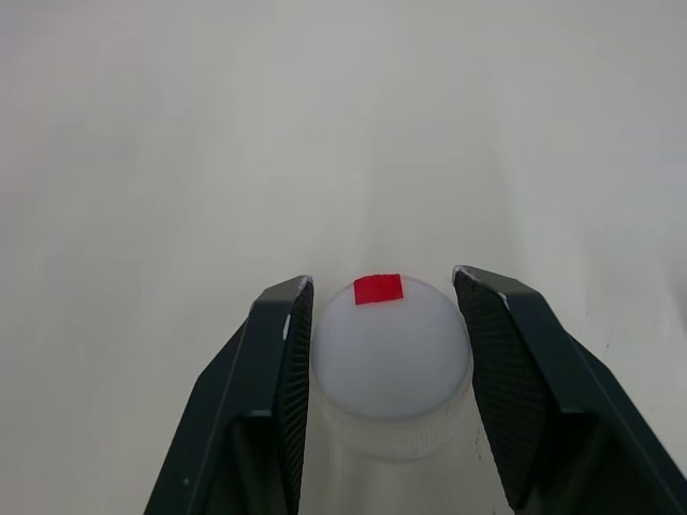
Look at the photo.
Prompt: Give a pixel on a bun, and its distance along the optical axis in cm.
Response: This image doesn't seem to have a bun in it.

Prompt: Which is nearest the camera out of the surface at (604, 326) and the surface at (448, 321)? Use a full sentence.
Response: When the surface at (604, 326) and the surface at (448, 321) are compared by distance to the camera, the closer is the surface at (448, 321).

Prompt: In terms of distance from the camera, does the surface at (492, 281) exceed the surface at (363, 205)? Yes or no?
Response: No.

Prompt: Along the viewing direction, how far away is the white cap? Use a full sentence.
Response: The estimated depth of the white cap from the camera is 8.0 cm.

